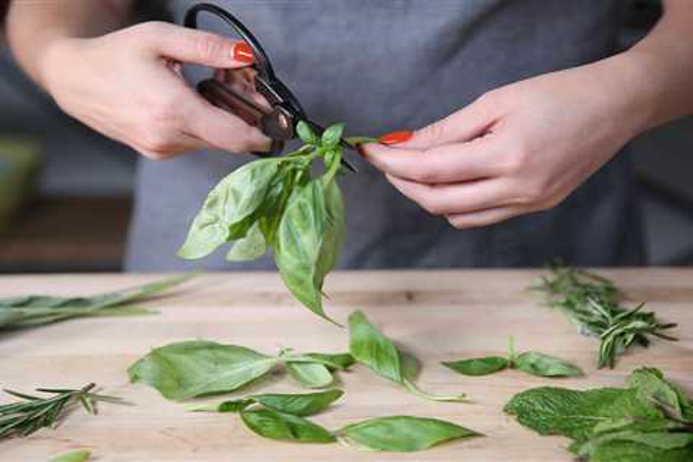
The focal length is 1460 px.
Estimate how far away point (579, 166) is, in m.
0.78
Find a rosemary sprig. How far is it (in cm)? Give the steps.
Location: (601, 311)
Edge pixels: (542, 277), (674, 340)
Size in the image = sqrt((674 - 542)^2 + (340 - 277)^2) = 146 px
Actual size: about 8.2 cm
Depth = focal length * actual size / size in the image = 1460 * 8.2 / 146 = 82.0 cm
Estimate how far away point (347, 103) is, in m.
0.93
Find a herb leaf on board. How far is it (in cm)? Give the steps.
Location: (402, 433)
Edge pixels: (337, 433), (478, 433)
Size in the image = 478 - 337 = 141 px
Actual size: about 6.6 cm
Depth = focal length * actual size / size in the image = 1460 * 6.6 / 141 = 68.3 cm
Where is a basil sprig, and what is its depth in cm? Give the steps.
Location: (215, 367)
Edge pixels: (129, 373), (345, 361)
Size in the image = sqrt((345 - 129)^2 + (373 - 361)^2) = 216 px
Actual size: about 10.9 cm
Depth = focal length * actual size / size in the image = 1460 * 10.9 / 216 = 73.7 cm
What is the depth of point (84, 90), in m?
0.85
